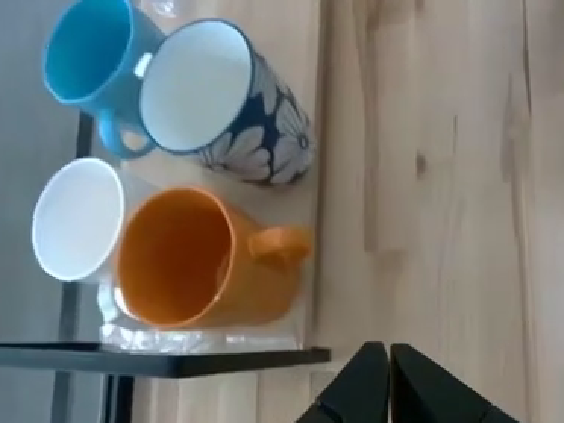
(1) Give me the direct distance from the orange mug located at (208,267) to the white cup located at (93,194).
A: 45.5 cm B: 15.6 cm C: 9.2 cm D: 26.7 cm
Solution: C
(2) Give me the longest visible dimension of the orange mug.
A: 8.1 cm B: 12.0 cm C: 5.5 cm D: 17.6 cm
Solution: B
(3) Would you say the orange mug is wider than 10 cm?
A: Yes B: No
Solution: B
(4) the handle located at (282,243) vs the white cup located at (93,194), which is further away
A: the white cup B: the handle
Solution: A
(5) distance from camera to the orange mug?
A: 36.7 cm B: 67.3 cm C: 20.0 cm
Solution: A
